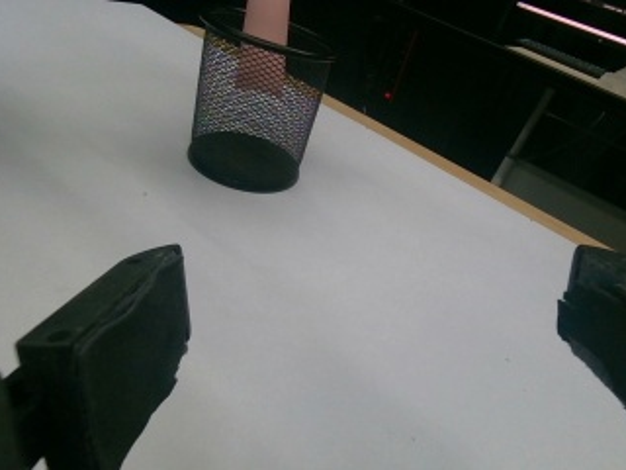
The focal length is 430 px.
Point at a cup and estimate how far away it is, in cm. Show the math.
Pixel: (259, 108)
Opposite edges: (224, 185), (266, 42)
Apparent span = sqrt((266 - 224)^2 + (185 - 42)^2) = 149 px
Physical span ≈ 9.6 cm
Distance from the camera = focal length * physical span / apparent span = 430 * 9.6 / 149 = 27.7 cm
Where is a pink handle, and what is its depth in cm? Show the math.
Pixel: (265, 20)
Opposite edges: (245, 19), (288, 22)
Apparent span = sqrt((288 - 245)^2 + (22 - 19)^2) = 43 px
Physical span ≈ 2.9 cm
Distance from the camera = focal length * physical span / apparent span = 430 * 2.9 / 43 = 29.0 cm
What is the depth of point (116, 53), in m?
0.427
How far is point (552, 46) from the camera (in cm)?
142.3
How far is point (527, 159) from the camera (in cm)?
163.8
